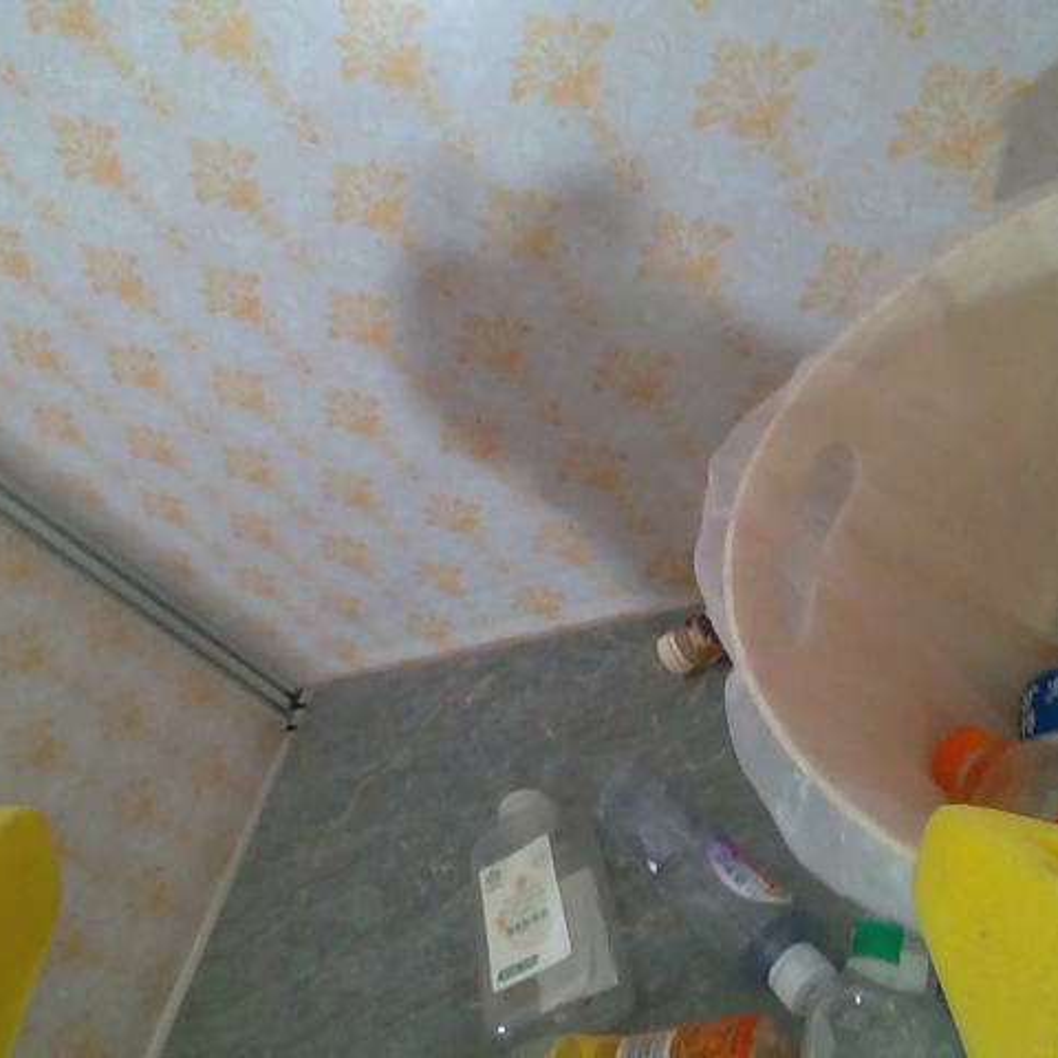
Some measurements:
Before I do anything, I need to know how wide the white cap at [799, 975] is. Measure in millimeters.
31 mm

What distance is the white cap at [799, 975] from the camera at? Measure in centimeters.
43.8 cm

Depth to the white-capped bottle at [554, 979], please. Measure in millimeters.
511 mm

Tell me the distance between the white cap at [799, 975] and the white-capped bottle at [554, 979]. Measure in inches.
5.7 in

